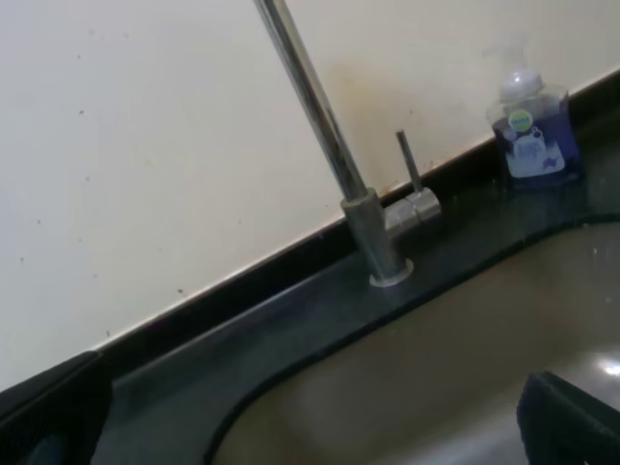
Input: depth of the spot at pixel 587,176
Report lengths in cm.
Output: 32.4
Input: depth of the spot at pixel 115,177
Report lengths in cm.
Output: 35.7
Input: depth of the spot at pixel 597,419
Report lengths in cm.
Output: 7.2
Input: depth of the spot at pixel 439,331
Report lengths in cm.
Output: 30.0
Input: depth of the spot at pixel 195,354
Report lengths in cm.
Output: 37.4
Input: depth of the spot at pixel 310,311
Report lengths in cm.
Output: 34.6
